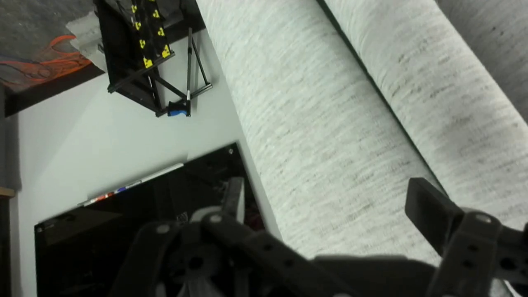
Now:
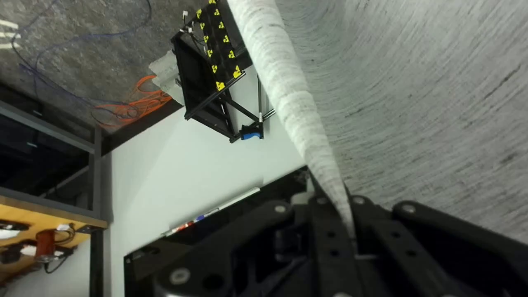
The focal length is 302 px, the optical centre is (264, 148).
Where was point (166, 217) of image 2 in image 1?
[83, 186]
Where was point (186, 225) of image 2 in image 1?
[106, 196]
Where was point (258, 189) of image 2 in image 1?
[182, 164]
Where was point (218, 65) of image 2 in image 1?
[146, 41]
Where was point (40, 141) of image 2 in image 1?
out of view
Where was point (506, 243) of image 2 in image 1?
on the gripper
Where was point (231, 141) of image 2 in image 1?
[157, 115]
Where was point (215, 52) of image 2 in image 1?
[144, 25]
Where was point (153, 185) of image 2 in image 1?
[69, 154]
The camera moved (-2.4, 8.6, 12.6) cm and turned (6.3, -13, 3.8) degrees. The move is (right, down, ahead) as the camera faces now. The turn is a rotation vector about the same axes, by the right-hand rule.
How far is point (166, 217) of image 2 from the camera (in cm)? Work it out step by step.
Same point in image 1: (83, 186)
Lens distortion: small
With the camera's turn undone = (83, 186) rotated by (-6.3, 13, -3.8) degrees = (167, 224)
Shift in y = 224 - 217 = 7 px, too small to triangulate
Estimated depth ≈ 192.3 cm
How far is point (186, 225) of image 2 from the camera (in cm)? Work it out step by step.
Same point in image 1: (106, 196)
Lens distortion: small
With the camera's turn undone = (106, 196) rotated by (-6.3, 13, -3.8) degrees = (187, 233)
Shift in y = 233 - 225 = 8 px, too small to triangulate
Estimated depth ≈ 181.4 cm
